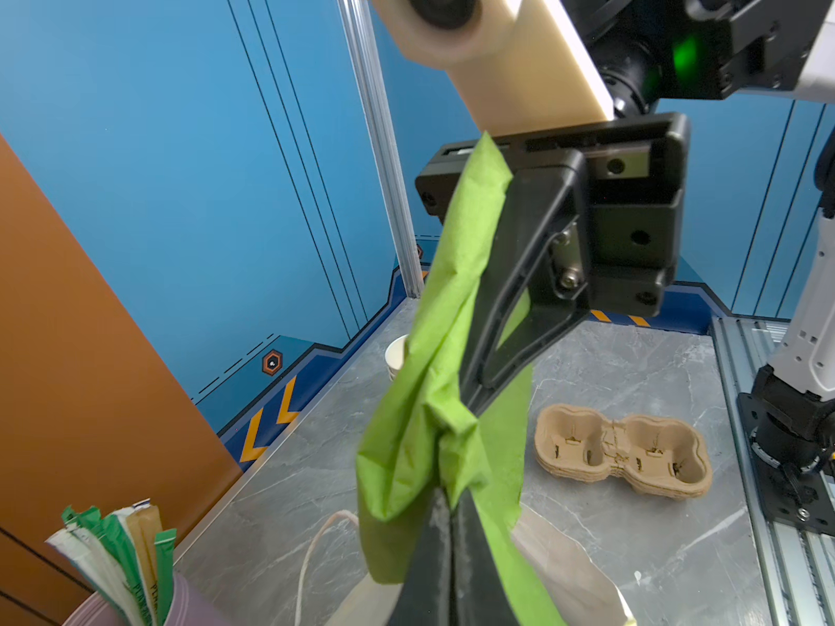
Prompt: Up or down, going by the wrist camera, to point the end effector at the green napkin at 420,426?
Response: Looks like up.

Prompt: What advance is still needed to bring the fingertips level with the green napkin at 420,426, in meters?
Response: Estimated 0.009 m.

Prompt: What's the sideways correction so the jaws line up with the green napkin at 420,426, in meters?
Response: 0.007 m left.

